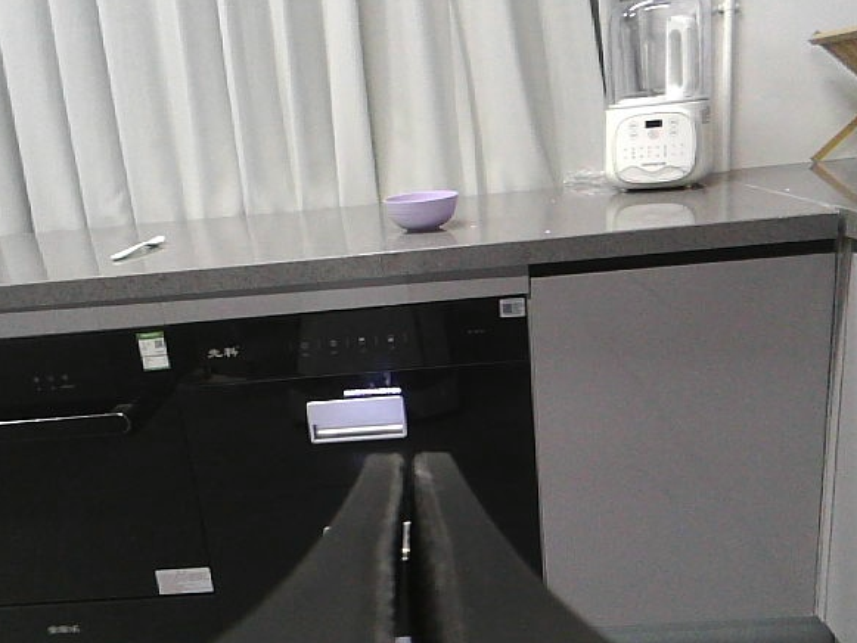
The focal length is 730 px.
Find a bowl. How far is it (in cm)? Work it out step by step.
Location: (422, 208)
Edges: (388, 214), (455, 207)
Size in the image = sqrt((455 - 388)^2 + (214 - 207)^2) = 67 px
Real size ≈ 11.6 cm
Distance = focal length * real size / size in the image = 730 * 11.6 / 67 = 126.4 cm
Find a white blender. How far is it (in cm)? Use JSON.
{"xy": [658, 130], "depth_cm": 139.8}
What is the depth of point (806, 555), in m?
1.254
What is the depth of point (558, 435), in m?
1.208
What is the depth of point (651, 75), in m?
1.482
